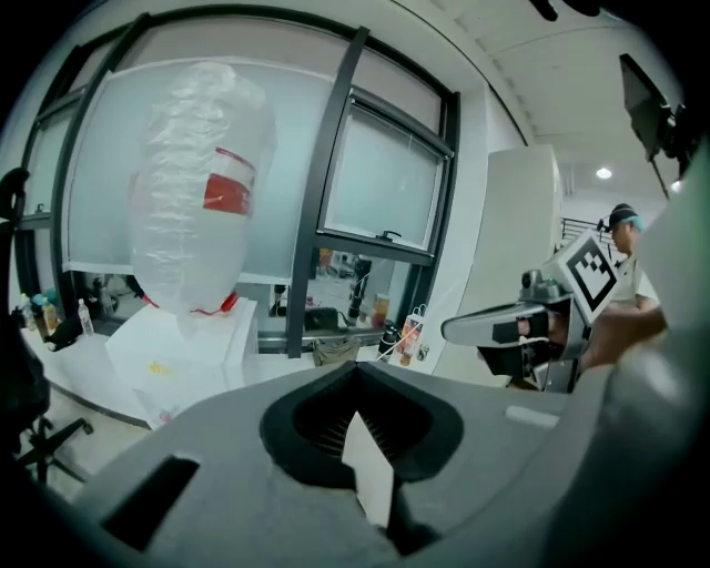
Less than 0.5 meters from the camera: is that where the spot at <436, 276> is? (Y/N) N
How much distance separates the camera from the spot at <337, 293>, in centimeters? 114.0 centimeters
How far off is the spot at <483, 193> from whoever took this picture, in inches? 33.3 inches
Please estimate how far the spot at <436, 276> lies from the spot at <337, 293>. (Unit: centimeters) 73.3 centimeters
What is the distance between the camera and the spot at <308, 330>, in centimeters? 113.9 centimeters
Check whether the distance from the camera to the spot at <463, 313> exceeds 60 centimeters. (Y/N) Y
